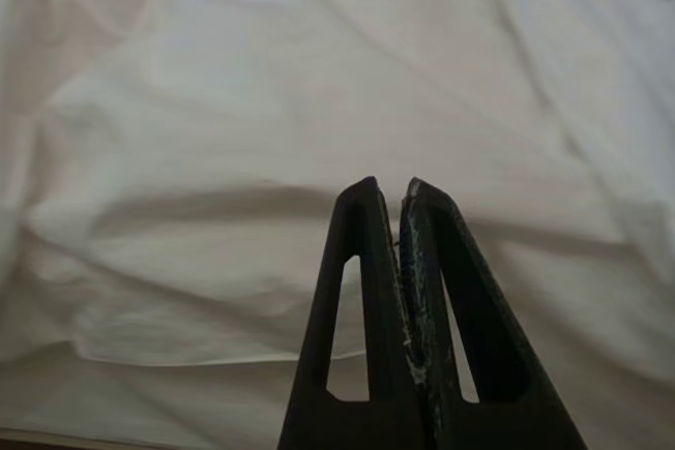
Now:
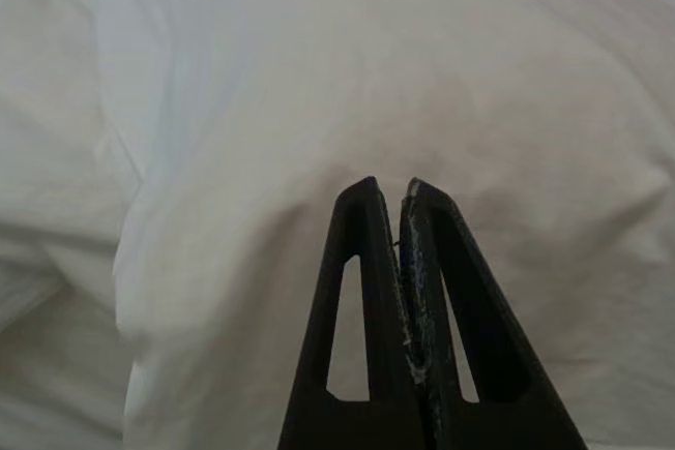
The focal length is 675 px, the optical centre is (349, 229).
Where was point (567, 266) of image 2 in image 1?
out of view
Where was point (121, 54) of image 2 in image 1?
[561, 50]
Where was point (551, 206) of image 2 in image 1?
out of view
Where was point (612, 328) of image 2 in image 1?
out of view
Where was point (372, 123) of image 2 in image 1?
out of view
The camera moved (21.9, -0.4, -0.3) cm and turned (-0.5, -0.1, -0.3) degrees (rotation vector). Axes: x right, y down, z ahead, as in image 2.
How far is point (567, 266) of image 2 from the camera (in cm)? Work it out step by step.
Match in image 1: out of view, so can't triangulate
Depth by eye: about 24.8 cm
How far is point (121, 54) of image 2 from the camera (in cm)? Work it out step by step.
Match in image 1: (561, 50)
Lens distortion: small
Corrected for the turn = (561, 50) rotated by (0.5, 0.1, 0.3) degrees = (564, 45)
Parallax in x = 564 - 121 = 443 px
Pixels from centre = 564 - 349 = 215 px
Depth = (focal length * move right - pixels from centre * move ahead) / parallax = (675 * 21.9 - 215 * (-0.3)) / 443 = (14782.5 - (-64.5)) / 443 = 14847 / 443 = 33.5 cm
